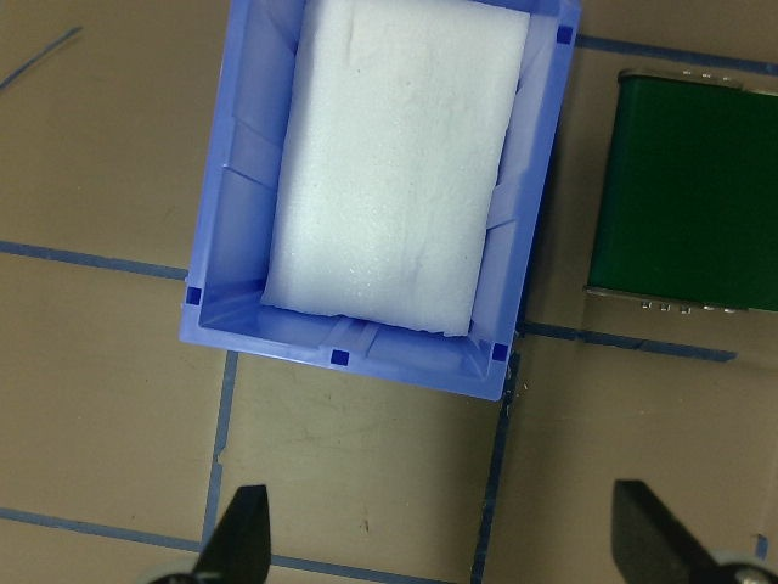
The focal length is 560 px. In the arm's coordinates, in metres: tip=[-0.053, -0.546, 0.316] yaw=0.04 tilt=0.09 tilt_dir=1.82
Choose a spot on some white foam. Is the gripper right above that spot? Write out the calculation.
White foam: at (406, 82)
Where the gripper would land: (421, 380)
Offset right in the image: about -0.004 m
Offset up in the image: about 0.213 m
Image right, in the arm's axes = (cos(yaw), sin(yaw)) = (cos(0.04), sin(0.04)) = (0.999, 0.040)
Image up, in the arm's axes = (-sin(yaw), cos(yaw)) = (-0.040, 0.999)
Move = offset right * image right + offset up * image up = -0.004 * (0.999, 0.040) + 0.213 * (-0.040, 0.999) = (-0.013, 0.213) m
New position = tip + move = (-0.053, -0.546) + (-0.013, 0.213) = (-0.066, -0.333) m
Distance to move = sqrt((-0.013)^2 + 0.213^2) = 0.213 m
Lined up (within 0.02 m)? 0.213 >= 0.02, so no
